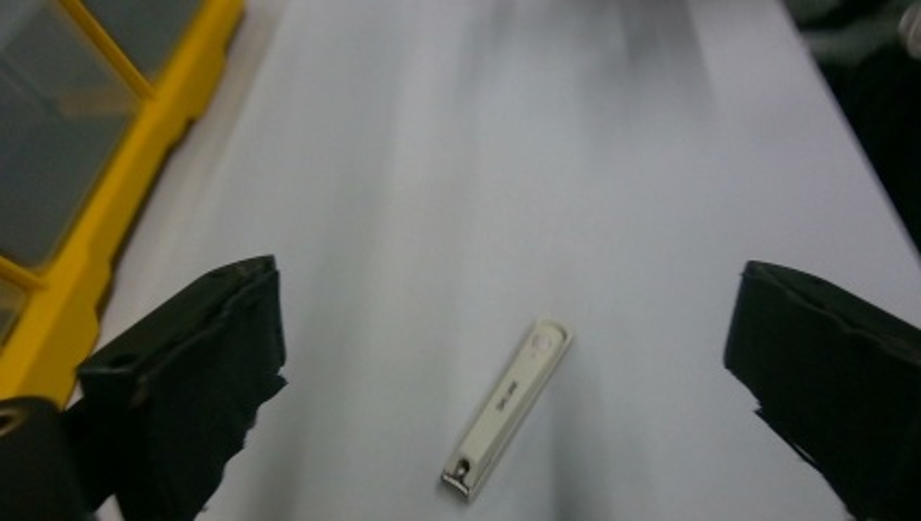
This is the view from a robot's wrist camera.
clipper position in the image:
(507, 411)
